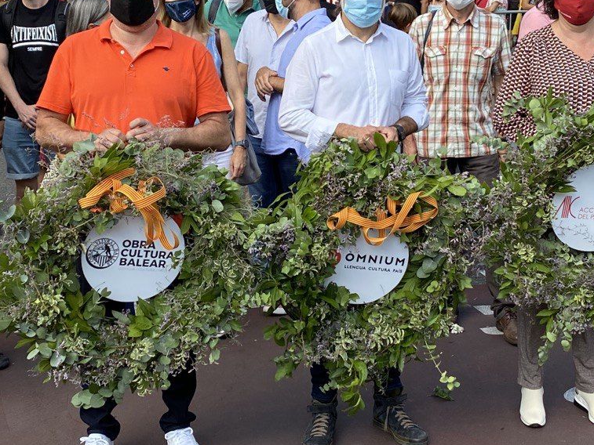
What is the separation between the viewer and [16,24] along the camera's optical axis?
679 centimetres

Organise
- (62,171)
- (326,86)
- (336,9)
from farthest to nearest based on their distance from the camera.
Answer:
(336,9), (326,86), (62,171)

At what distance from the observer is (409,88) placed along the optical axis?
4745 mm

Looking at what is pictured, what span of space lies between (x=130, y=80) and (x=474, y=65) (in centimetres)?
253

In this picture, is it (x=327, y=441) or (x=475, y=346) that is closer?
(x=327, y=441)

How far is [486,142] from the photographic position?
14.5 ft

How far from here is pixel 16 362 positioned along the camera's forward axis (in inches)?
226

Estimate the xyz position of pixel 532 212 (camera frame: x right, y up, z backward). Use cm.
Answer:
(103, 4, -442)

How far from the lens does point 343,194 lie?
13.3 ft

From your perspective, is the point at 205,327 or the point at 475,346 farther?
the point at 475,346

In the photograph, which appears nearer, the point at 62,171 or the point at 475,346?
the point at 62,171

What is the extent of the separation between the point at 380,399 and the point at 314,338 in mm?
705

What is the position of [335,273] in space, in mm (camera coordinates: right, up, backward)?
(161, -210, -4223)

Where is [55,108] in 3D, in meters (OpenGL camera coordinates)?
(-1.03, 0.49, -4.31)

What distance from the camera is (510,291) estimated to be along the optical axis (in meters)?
4.46

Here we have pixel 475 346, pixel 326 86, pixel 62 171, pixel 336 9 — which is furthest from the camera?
pixel 336 9

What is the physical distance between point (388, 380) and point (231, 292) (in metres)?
1.00

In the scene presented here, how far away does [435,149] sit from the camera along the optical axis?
5958mm

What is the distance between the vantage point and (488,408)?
506cm

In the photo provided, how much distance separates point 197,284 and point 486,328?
271cm

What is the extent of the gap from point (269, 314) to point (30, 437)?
1431 millimetres

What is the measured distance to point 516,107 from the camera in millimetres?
4734

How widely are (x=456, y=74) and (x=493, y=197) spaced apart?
1.91 metres
